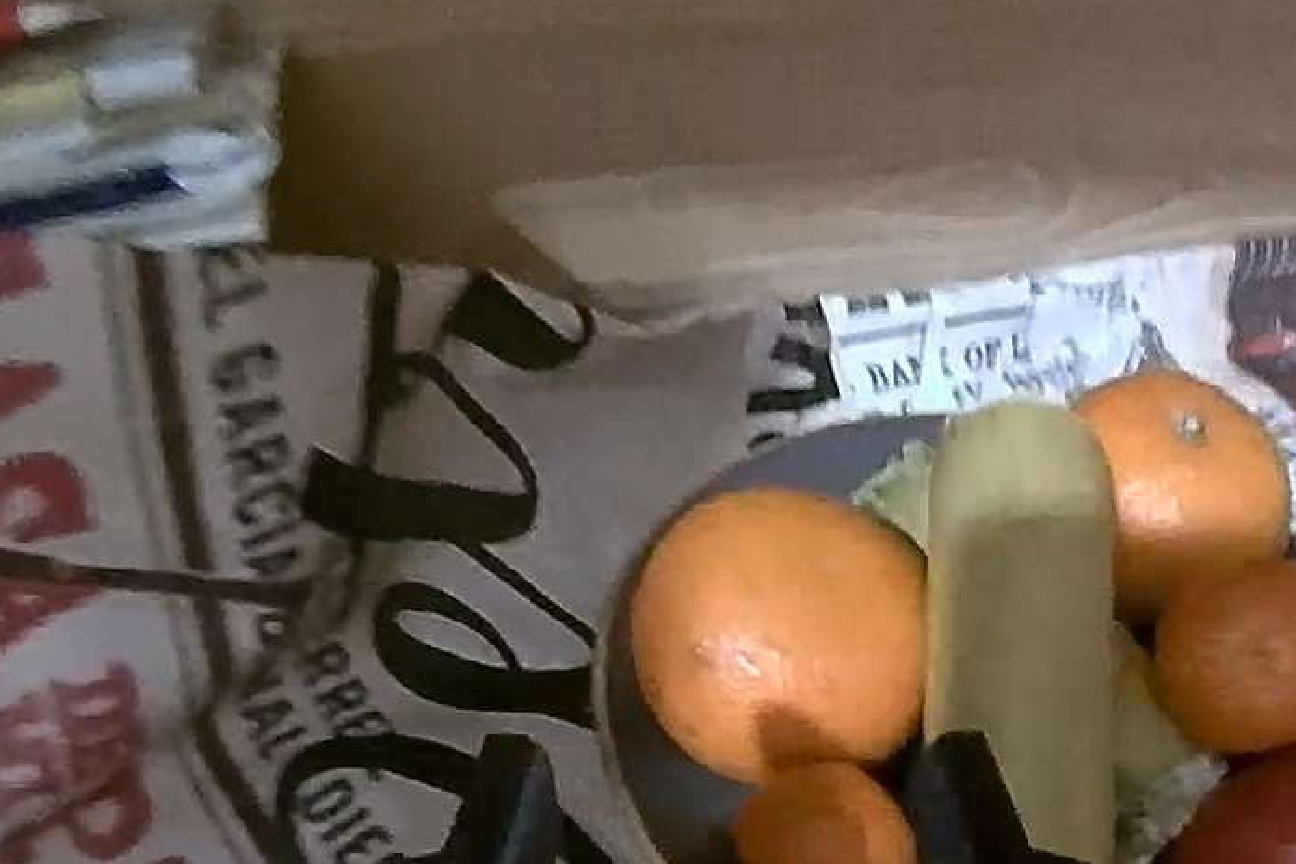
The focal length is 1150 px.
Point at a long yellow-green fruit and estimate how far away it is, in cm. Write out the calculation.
Location: (1021, 480)
Edges: (926, 637), (1110, 637)
Size in pixels = 1110 - 926 = 184 px
Real size: about 3.3 cm
Depth = focal length * real size / size in pixels = 1150 * 3.3 / 184 = 20.6 cm
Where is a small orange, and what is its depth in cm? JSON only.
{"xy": [826, 850], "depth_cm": 18.2}
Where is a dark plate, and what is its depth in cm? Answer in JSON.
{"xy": [681, 807], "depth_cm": 21.0}
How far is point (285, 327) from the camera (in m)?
0.192
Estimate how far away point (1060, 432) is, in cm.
20.9
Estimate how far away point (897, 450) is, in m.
0.307
